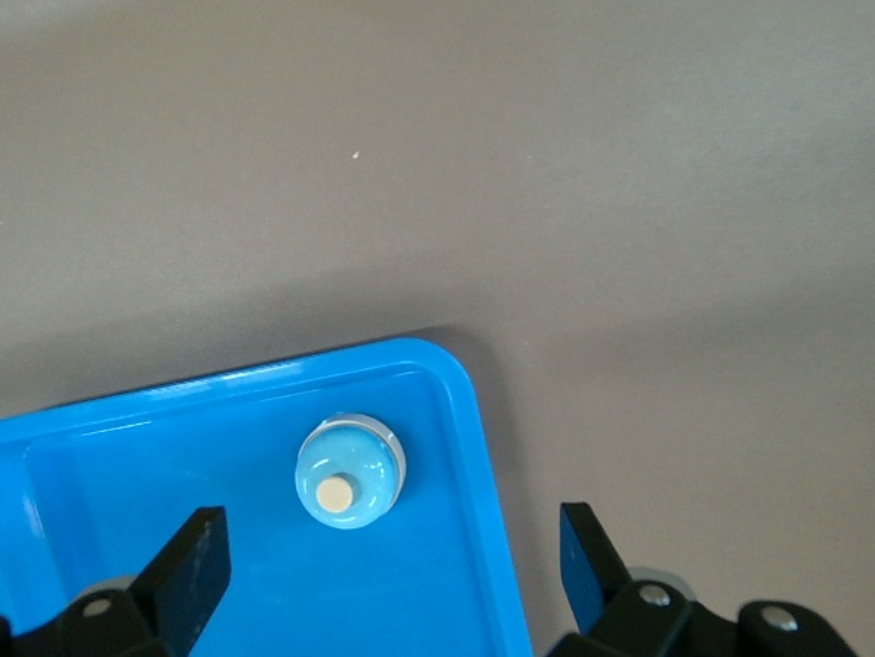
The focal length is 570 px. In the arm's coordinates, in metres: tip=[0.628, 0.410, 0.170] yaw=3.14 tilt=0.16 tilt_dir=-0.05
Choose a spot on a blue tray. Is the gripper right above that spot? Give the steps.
Blue tray: at (75, 489)
Spot straight below the gripper: (450, 392)
Error right in the image ≈ -0.254 m
Error up in the image ≈ -0.078 m
Image right, in the arm's axes = (cos(yaw), sin(yaw)) = (cos(3.14), sin(3.14)) = (-1.000, 0.002)
Image up, in the arm's axes = (-sin(yaw), cos(yaw)) = (-0.002, -1.000)
Move = error right × image right + error up × image up = -0.254 × (-1.000, 0.002) + (-0.078) × (-0.002, -1.000) = (0.254, 0.077) m
New position = tip + move = (0.628, 0.410) + (0.254, 0.077) = (0.882, 0.487) m
Length of the move = √(0.254² + 0.077²) = 0.265 m
Lined up (within 0.02 m)? 0.265 ≥ 0.02, so no
